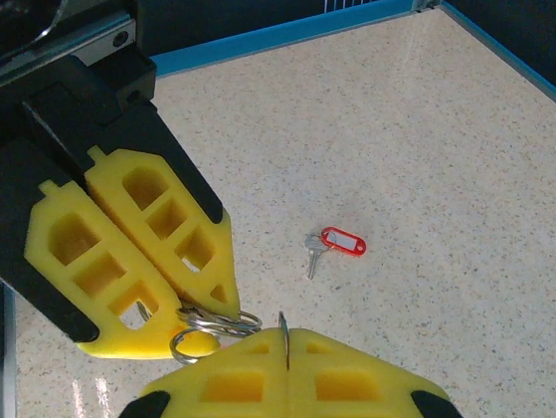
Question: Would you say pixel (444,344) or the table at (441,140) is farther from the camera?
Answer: The table at (441,140).

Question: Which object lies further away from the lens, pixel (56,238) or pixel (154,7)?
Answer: Pixel (154,7).

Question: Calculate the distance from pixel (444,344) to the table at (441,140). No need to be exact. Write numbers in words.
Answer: Ten inches.

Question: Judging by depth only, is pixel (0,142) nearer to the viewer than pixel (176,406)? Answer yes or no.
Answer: No.

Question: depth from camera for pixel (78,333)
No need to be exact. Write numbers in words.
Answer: Four inches.

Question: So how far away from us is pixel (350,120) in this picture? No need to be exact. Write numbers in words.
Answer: Twenty inches.

